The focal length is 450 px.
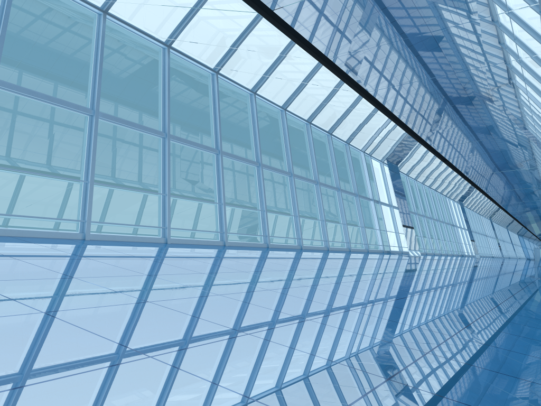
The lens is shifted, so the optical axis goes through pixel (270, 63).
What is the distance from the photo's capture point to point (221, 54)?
1022 centimetres

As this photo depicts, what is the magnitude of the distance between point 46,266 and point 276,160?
36827mm

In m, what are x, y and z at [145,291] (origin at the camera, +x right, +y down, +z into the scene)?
(-1.15, 2.10, 4.11)

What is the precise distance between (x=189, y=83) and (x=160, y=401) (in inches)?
1998

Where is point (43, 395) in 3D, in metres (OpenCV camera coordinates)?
(-0.92, 1.34, 1.81)

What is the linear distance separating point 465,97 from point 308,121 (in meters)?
8.07

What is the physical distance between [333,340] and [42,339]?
202 cm

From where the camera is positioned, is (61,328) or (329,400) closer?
(329,400)

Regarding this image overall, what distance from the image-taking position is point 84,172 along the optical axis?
321 inches

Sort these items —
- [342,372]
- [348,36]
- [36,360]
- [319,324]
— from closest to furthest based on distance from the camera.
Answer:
[36,360]
[342,372]
[319,324]
[348,36]

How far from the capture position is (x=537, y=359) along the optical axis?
371cm

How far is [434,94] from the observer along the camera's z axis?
9.73 m

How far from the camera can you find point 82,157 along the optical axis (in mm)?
53436

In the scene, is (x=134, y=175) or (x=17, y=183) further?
(x=17, y=183)

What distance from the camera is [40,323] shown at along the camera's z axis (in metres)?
2.72

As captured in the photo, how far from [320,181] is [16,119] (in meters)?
40.8

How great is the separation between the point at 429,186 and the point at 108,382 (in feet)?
110

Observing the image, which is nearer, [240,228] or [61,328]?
[61,328]

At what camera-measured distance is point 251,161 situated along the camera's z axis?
13032 mm

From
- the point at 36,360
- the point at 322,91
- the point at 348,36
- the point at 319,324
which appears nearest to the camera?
the point at 36,360

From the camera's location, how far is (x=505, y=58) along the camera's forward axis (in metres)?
8.12

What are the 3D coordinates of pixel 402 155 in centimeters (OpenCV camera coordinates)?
(540, 374, 1825)

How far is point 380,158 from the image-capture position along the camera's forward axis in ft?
73.0
